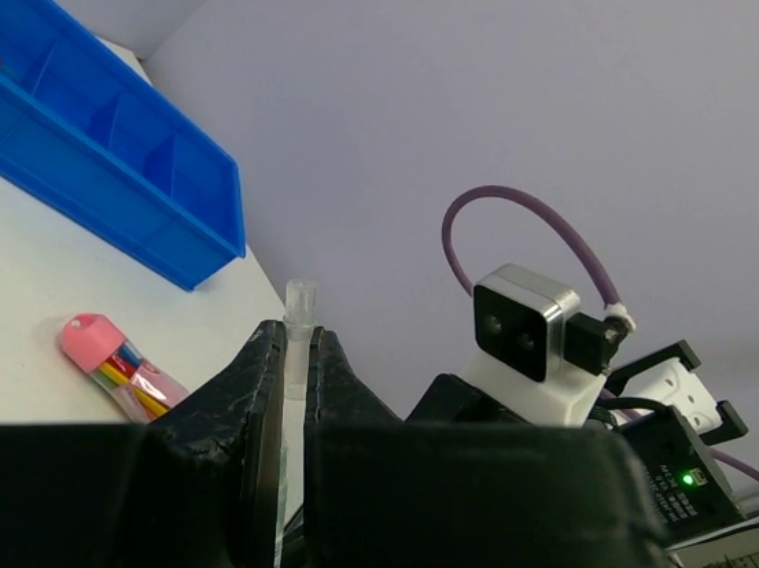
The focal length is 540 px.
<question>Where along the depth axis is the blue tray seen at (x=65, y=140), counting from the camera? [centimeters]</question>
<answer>The camera is 46.9 centimeters from the blue tray seen at (x=65, y=140).</answer>
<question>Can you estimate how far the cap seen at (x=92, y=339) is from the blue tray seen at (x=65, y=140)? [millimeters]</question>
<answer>It's about 180 millimeters.</answer>
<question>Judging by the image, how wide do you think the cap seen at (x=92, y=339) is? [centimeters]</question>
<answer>4.1 centimeters wide.</answer>
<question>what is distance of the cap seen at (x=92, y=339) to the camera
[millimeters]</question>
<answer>It's 426 millimeters away.</answer>
